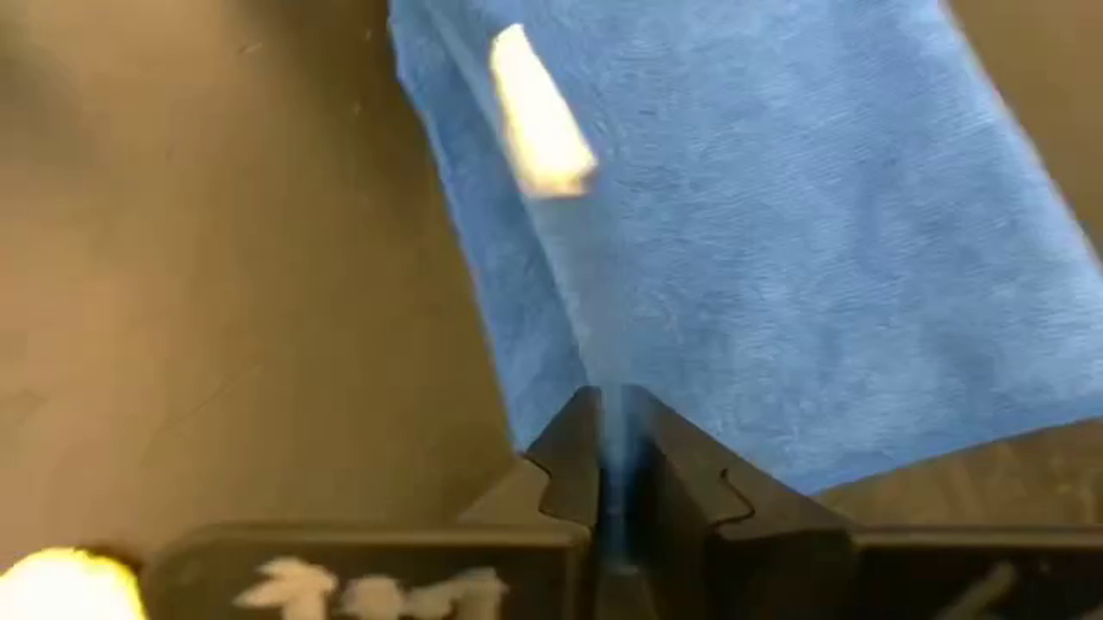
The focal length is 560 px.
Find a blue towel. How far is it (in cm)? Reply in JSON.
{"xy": [814, 267], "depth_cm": 13.0}
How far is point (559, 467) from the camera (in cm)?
7.1
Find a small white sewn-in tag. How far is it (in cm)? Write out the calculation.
Location: (554, 161)
Opposite edges: (503, 131), (565, 100)
Apparent size = sqrt((565 - 503)**2 + (131 - 100)**2) = 69 px
True size ~ 1.8 cm
Depth = focal length * true size / apparent size = 560 * 1.8 / 69 = 14.6 cm
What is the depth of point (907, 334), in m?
0.124
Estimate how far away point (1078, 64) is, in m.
0.138
